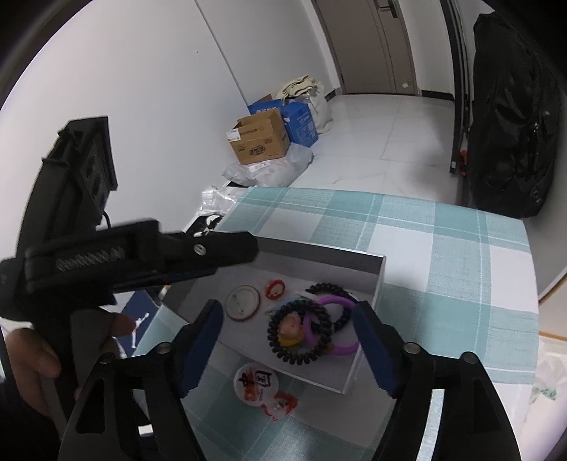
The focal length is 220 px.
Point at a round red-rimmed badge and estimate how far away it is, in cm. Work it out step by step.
Position in the image: (243, 301)
Endpoints: (233, 320), (251, 285)
Span in the image = √((251 - 233)² + (320 - 285)²) = 39 px
Physical span ≈ 4.3 cm
Distance = focal length × physical span / span in the image = 220 × 4.3 / 39 = 24.3 cm
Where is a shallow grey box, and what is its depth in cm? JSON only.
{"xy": [319, 262], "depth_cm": 18.7}
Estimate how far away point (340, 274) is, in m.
0.185
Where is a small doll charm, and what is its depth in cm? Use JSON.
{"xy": [292, 327], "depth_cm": 16.7}
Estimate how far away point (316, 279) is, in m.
0.210
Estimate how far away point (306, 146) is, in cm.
124.8
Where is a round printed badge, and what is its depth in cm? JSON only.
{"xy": [255, 382], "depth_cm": 16.2}
